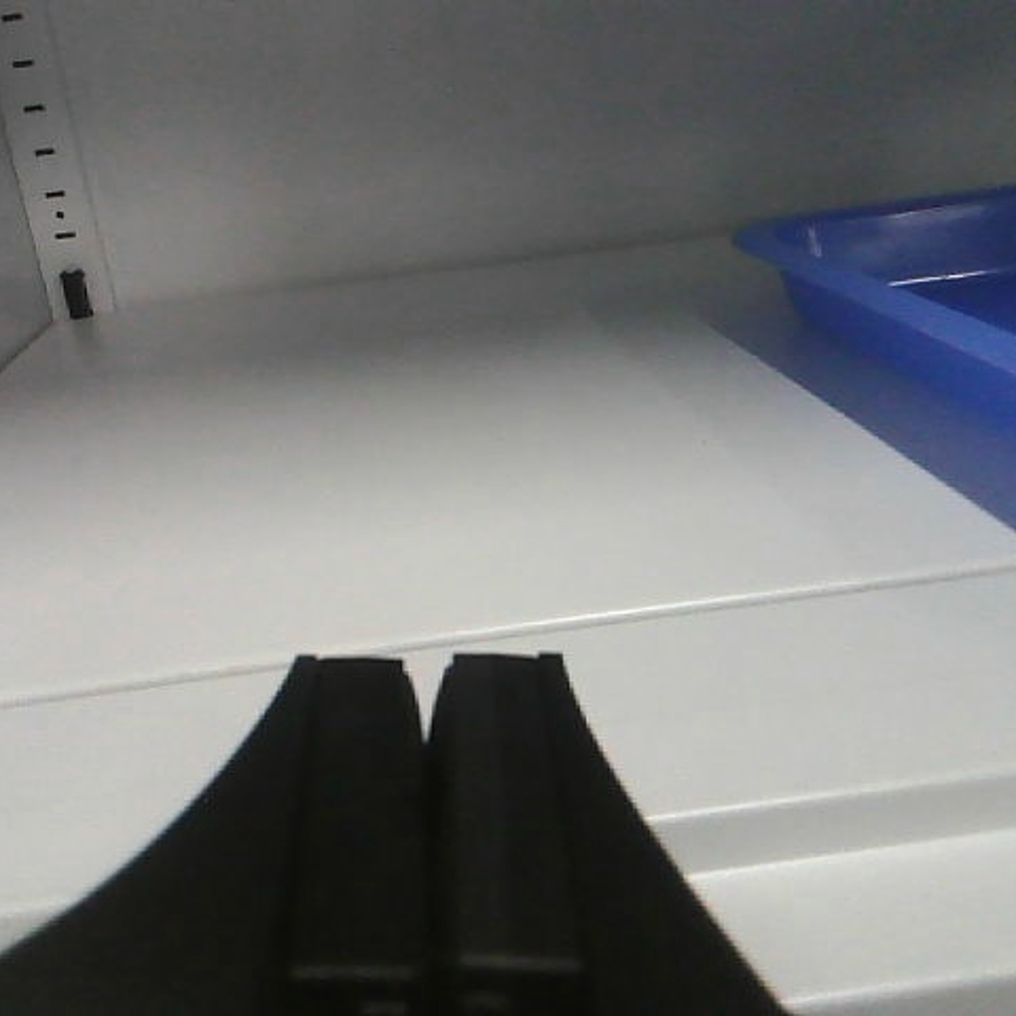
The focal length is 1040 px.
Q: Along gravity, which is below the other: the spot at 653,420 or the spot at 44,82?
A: The spot at 653,420 is lower.
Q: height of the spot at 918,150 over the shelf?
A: Its height is 23 mm.
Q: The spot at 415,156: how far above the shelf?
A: It's 53 mm up.
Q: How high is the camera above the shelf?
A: The camera is at 111 mm.
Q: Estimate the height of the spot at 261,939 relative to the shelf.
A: It's 57 mm up.
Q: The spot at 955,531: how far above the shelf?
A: Its height is 0 mm.
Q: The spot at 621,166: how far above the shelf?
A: Its height is 35 mm.
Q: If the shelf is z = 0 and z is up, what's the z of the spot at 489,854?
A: It's 52 mm up.
